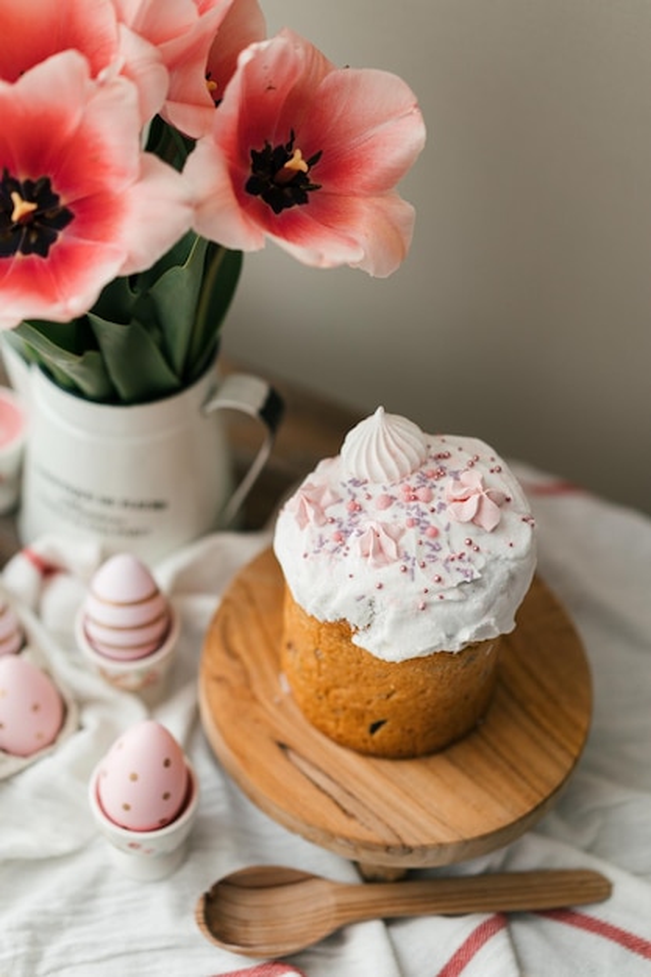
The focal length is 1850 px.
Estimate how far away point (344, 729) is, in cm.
88.0
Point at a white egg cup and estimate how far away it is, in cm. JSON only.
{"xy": [150, 843], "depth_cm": 85.4}
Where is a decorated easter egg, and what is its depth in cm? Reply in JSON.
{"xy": [144, 778], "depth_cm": 84.5}
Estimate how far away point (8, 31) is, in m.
0.770
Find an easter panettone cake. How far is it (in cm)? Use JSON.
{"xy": [400, 586], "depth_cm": 79.9}
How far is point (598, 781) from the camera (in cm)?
92.6
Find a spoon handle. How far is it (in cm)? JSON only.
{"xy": [473, 895], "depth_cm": 87.5}
